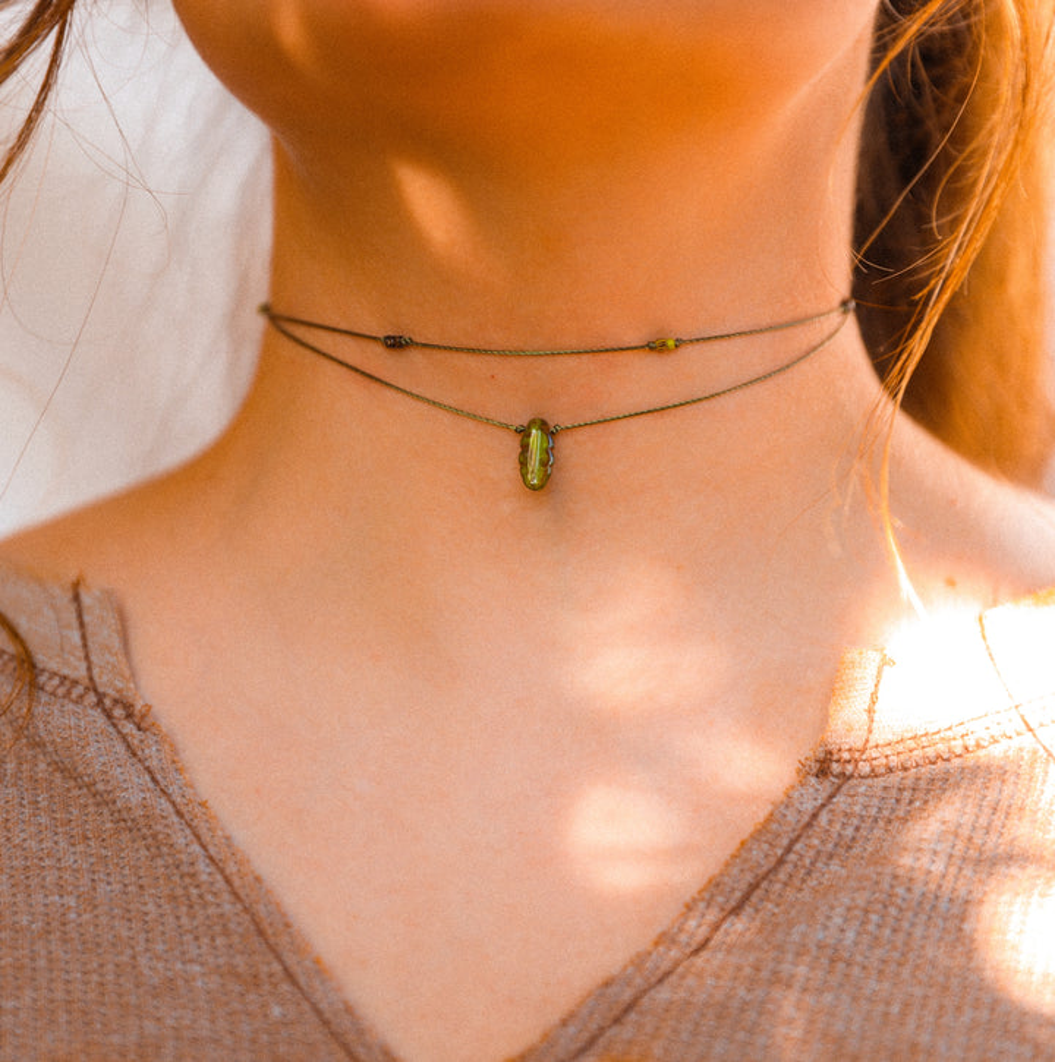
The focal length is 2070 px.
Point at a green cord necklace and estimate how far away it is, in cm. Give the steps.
Position in the image: (541, 426)
Endpoints: (282, 334), (840, 330)
Span in the image = √((840 - 282)² + (334 - 330)²) = 558 px
Actual span ≈ 10.7 cm
Distance = focal length · actual span / span in the image = 2070 · 10.7 / 558 = 39.7 cm
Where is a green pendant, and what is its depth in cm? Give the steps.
Position in the image: (537, 454)
Endpoints: (534, 489), (538, 416)
Span in the image = √((538 - 534)² + (489 - 416)²) = 73 px
Actual span ≈ 1.4 cm
Distance = focal length · actual span / span in the image = 2070 · 1.4 / 73 = 39.7 cm
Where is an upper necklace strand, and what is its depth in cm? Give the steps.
Position in the image: (559, 352)
Endpoints: (273, 321), (849, 308)
Span in the image = √((849 - 273)² + (321 - 308)²) = 576 px
Actual span ≈ 11.2 cm
Distance = focal length · actual span / span in the image = 2070 · 11.2 / 576 = 40.2 cm
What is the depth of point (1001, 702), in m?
0.387
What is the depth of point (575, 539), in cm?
40.3
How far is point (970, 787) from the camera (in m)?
0.378
